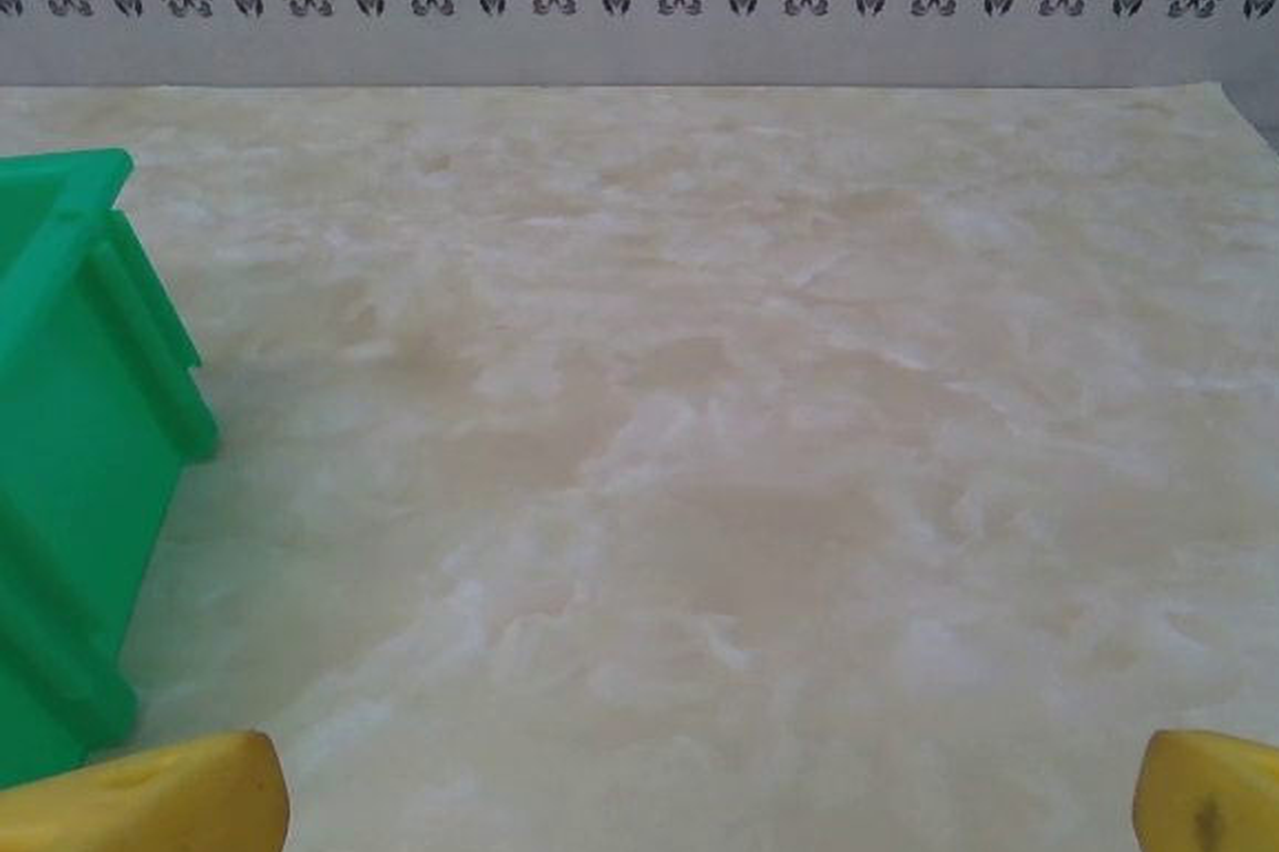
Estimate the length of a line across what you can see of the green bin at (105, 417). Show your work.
Physical size ≈ 14.5 cm
Edge pixels: (108, 151), (108, 744)
Size in pixels = 744 − 151 = 593 px
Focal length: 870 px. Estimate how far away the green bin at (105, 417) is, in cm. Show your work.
Distance = focal length × physical size ÷ size in pixels = 870 × 14.5 ÷ 593 = 21.3 cm
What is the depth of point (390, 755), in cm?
18.8
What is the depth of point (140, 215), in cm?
35.3
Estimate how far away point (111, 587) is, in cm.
19.9
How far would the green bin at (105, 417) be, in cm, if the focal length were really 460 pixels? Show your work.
Distance = focal length × physical size ÷ size in pixels = 460 × 14.5 ÷ 593 = 11.2 cm
